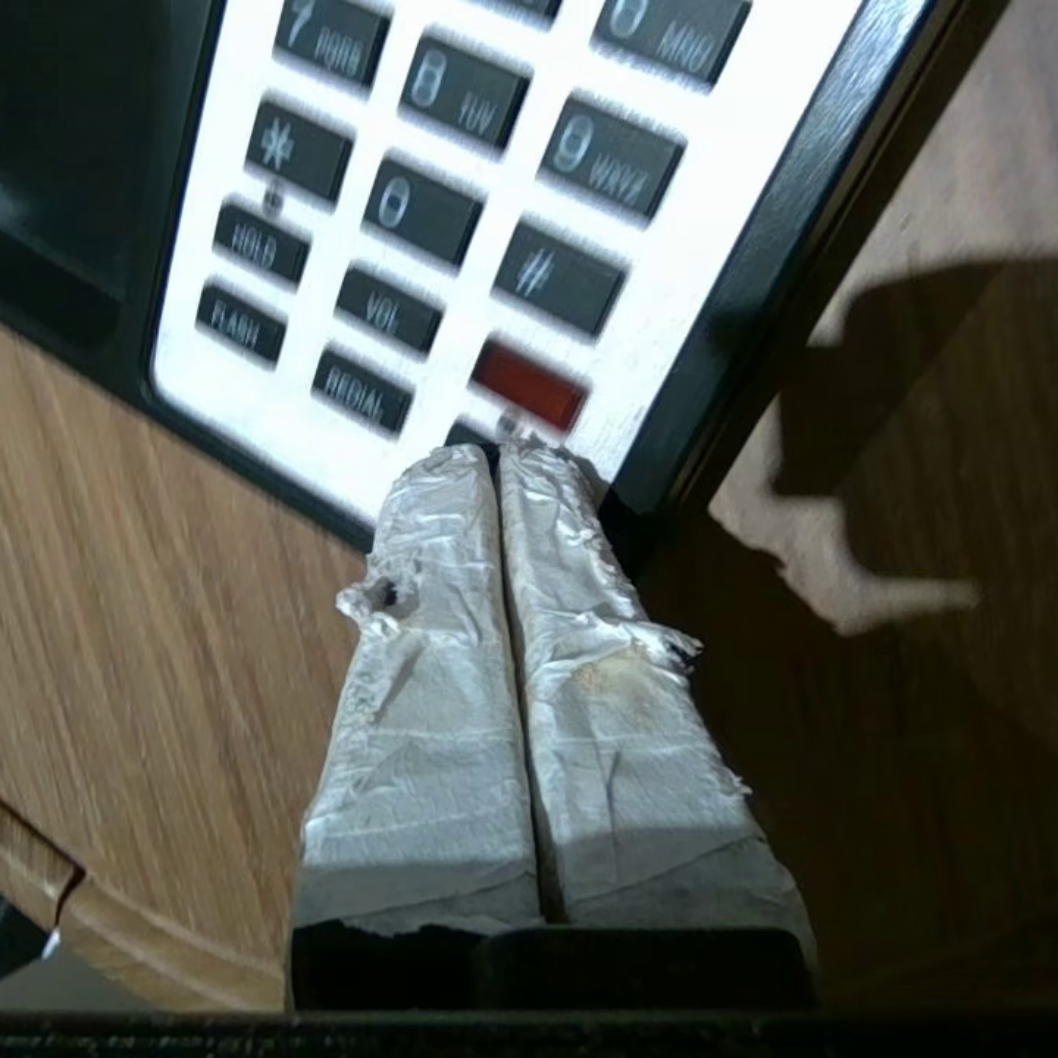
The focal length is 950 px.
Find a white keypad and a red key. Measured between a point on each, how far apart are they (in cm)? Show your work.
White keypad: at (406, 221), depth ≈ 12.5 cm
Red key: at (529, 385), depth ≈ 12.4 cm
Offset across the image ≈ 2.7 cm
Depth offset = 12.5 − 12.4 = 0.1 cm
Straight-line distance = √(offset across the image² + depth offset²) = √(2.7² + 0.1²) = 2.7 cm
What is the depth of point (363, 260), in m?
0.130
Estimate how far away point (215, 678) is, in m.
0.205
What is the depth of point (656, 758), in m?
0.080
